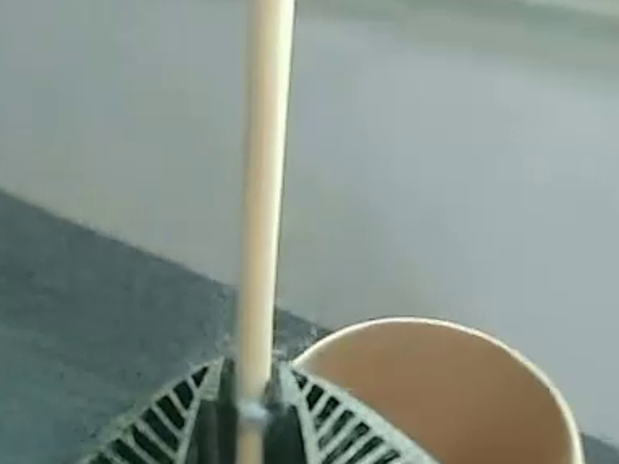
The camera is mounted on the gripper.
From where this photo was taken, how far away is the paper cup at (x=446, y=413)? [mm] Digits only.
211
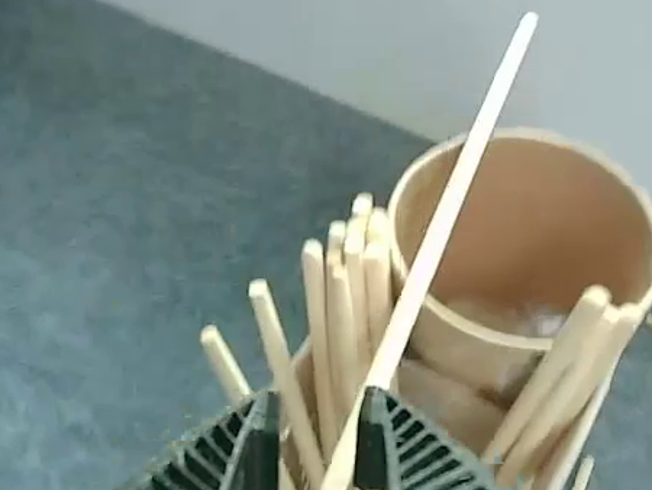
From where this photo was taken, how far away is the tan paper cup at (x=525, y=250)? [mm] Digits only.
227
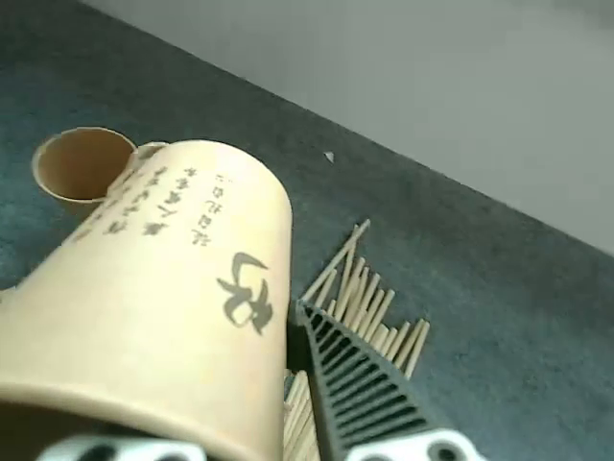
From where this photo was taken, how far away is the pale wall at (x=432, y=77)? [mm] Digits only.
406
